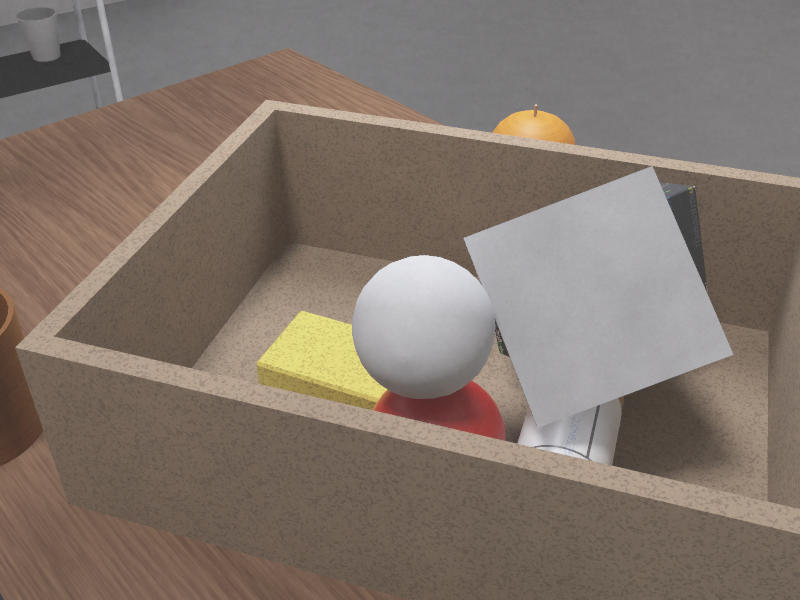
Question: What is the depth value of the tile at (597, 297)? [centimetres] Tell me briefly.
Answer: Close to 47.4 cm.

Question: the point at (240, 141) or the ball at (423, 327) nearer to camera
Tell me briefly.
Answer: Closer: the ball at (423, 327)

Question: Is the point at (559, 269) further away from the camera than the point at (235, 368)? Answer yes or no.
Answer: No.

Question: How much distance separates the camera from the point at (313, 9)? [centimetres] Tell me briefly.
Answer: Maybe 288.7 cm.

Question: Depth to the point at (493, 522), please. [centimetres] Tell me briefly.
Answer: Somewhere near 42.0 cm.

